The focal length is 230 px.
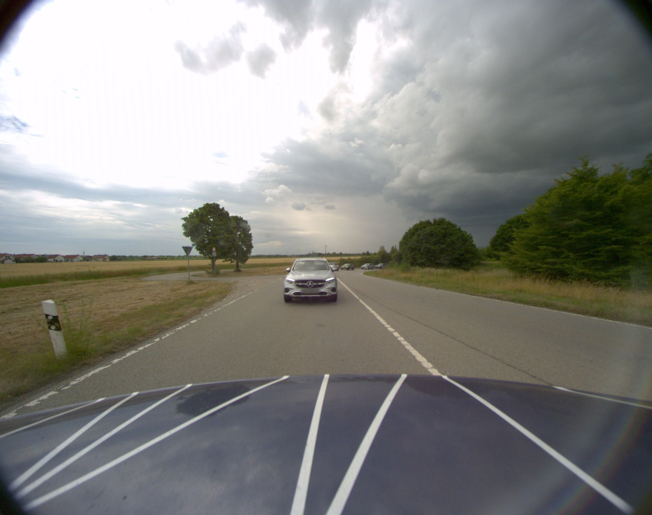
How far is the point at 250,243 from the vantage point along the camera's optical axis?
1273 inches

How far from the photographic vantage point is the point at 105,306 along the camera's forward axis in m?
9.57

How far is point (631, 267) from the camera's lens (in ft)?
35.8

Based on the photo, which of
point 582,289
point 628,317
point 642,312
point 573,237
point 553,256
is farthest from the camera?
point 553,256

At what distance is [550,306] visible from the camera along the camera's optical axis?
7.27 metres

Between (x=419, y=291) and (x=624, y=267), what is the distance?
9485 mm

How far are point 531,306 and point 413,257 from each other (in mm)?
22670

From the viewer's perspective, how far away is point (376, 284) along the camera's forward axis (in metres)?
15.8

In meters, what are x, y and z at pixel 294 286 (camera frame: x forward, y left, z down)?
(7.75, 1.12, 0.89)

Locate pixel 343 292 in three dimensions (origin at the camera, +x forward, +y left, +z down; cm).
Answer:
(1161, -82, 164)

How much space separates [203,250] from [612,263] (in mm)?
32646

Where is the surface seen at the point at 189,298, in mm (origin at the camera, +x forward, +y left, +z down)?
(10259, 6173, 1725)

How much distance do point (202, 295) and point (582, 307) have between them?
14442mm

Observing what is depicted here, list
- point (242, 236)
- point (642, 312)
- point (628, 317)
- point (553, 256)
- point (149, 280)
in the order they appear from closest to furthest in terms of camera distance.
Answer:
point (628, 317), point (642, 312), point (553, 256), point (149, 280), point (242, 236)

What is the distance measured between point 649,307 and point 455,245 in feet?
75.6

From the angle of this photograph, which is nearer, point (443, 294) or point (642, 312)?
point (642, 312)

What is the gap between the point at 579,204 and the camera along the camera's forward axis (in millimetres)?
11846

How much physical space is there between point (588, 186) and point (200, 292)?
70.7 ft

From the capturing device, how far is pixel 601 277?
1080 cm

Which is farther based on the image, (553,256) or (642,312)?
(553,256)

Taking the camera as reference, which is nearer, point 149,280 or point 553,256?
point 553,256

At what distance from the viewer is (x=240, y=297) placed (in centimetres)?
1065

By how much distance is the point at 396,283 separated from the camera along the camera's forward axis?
17.0 m
